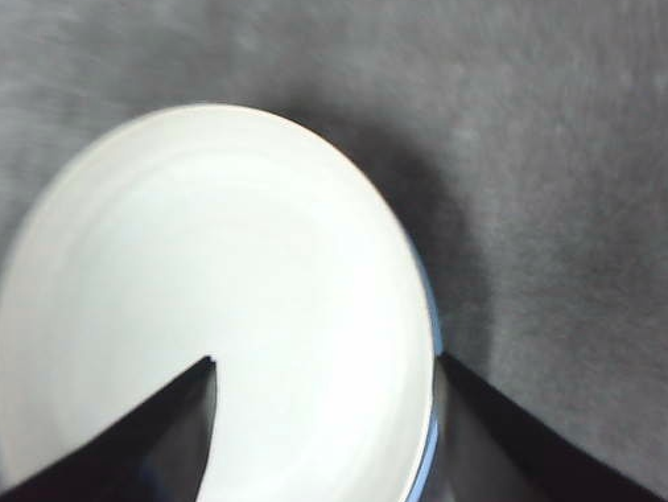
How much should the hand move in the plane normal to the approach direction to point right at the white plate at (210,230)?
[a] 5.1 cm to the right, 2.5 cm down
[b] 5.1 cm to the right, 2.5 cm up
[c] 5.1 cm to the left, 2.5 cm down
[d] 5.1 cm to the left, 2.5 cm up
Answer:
[c] 5.1 cm to the left, 2.5 cm down
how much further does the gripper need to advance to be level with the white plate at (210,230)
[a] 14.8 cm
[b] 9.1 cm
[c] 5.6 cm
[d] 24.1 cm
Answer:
[a] 14.8 cm
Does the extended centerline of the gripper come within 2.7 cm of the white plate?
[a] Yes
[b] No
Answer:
[b] No
